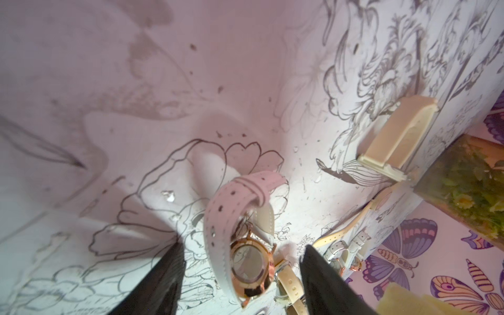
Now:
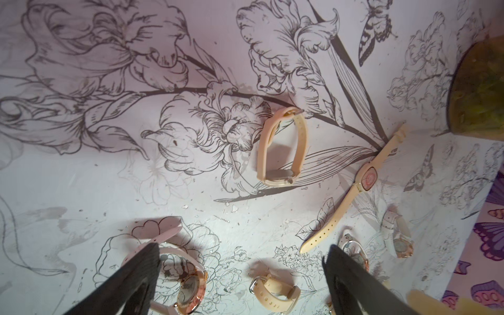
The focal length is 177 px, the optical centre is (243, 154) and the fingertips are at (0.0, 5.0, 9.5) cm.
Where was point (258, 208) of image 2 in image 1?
[328, 188]
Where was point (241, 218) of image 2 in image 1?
[313, 193]
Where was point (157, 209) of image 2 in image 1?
[275, 131]
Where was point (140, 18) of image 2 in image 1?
out of view
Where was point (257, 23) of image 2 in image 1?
out of view
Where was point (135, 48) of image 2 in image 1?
out of view
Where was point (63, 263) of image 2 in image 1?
[87, 142]
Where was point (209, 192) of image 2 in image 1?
[321, 145]
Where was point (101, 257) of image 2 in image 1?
[161, 168]
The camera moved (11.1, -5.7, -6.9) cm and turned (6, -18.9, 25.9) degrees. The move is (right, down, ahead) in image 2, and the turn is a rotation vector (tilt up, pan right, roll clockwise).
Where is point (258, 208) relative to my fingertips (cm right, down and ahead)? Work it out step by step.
In image 1: (328, 188)
Lens distortion: small
With the camera's turn undone = (328, 188) rotated by (-6, 18.9, -25.9) degrees = (432, 151)
Disparity in x = 432 - 258 = 174 px
Pixels from centre = 432 - 243 = 189 px
Depth = (focal length * move right - pixels from centre * move ahead) / disparity = (177 * 11.1 - 189 * (-6.9)) / 174 = (1964.7 - (-1304.1)) / 174 = 3268.8 / 174 = 18.8 cm
Right of the camera ~ 1.6 cm
Down from the camera ~ 5.3 cm
Offset = (right, down, depth) - fingertips = (1.6, 5.3, 18.8) - (0.0, 5.0, 9.5) = (1.6, 0.3, 9.3) cm
Between the fingers? no
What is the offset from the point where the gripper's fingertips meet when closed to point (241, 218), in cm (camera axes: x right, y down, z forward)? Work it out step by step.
In image 1: (313, 193)
Lens distortion: small
With the camera's turn undone = (313, 193) rotated by (-6, 18.9, -25.9) degrees = (414, 165)
Disparity in x = 414 - 241 = 173 px
Pixels from centre = 414 - 243 = 171 px
Depth = (focal length * move right - pixels from centre * move ahead) / disparity = (177 * 11.1 - 171 * (-6.9)) / 173 = (1964.7 - (-1179.9)) / 173 = 3144.6 / 173 = 18.2 cm
Right of the camera ~ -0.2 cm
Down from the camera ~ 6.2 cm
Offset = (right, down, depth) - fingertips = (-0.2, 6.2, 18.2) - (0.0, 5.0, 9.5) = (-0.2, 1.2, 8.7) cm
Between the fingers? no
